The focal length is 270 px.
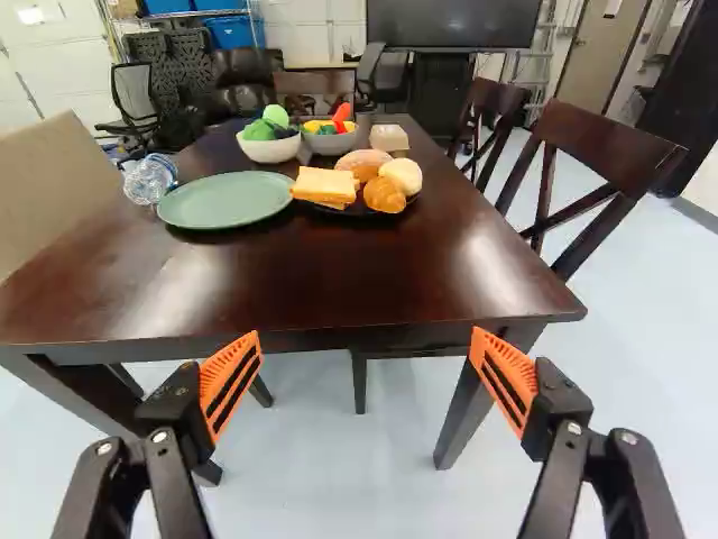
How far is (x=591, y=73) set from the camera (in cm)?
386.5

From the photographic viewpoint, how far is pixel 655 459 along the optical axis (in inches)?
3.62

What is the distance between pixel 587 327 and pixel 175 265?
153.0 centimetres

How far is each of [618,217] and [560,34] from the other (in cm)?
507.3

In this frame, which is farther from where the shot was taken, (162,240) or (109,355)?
(162,240)

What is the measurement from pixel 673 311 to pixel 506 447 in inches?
47.98

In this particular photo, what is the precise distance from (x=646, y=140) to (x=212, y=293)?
65.5cm

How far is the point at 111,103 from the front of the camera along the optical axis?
337.3 cm

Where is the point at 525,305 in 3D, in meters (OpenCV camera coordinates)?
(0.188, 0.030, 0.321)

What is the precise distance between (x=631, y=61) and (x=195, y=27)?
18.877 feet

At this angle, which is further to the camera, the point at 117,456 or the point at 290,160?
the point at 290,160

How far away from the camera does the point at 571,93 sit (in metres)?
4.02

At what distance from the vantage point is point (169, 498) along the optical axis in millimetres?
84

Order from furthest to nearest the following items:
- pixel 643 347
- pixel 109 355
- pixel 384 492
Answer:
pixel 643 347
pixel 384 492
pixel 109 355

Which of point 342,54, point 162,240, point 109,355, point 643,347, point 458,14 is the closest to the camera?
point 109,355

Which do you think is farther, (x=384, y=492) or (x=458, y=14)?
(x=458, y=14)

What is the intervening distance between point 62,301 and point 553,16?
532.9 centimetres

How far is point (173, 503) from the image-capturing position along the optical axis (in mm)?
83

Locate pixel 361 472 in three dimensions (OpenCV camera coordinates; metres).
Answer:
(-0.023, 0.560, 0.781)

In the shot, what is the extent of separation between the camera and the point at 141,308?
32.2 centimetres

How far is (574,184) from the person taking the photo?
7.983 ft

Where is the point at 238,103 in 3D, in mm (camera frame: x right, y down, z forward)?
(-1299, -1760, 2631)

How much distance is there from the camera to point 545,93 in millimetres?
3977
